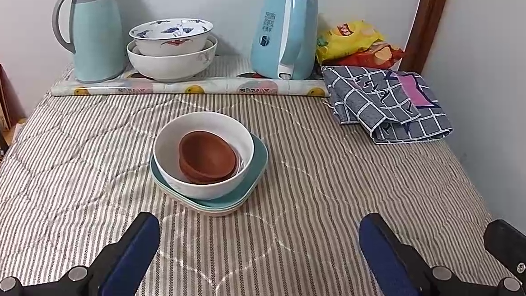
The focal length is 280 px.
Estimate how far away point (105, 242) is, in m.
0.29
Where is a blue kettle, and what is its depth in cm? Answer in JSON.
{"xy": [287, 30], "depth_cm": 50.9}
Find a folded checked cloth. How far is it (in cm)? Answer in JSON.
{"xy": [391, 105], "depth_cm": 52.5}
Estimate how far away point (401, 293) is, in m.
0.07
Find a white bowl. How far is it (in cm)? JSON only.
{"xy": [203, 188], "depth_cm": 29.4}
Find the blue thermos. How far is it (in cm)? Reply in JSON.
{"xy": [93, 25], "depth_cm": 45.5}
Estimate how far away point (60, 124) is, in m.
0.43
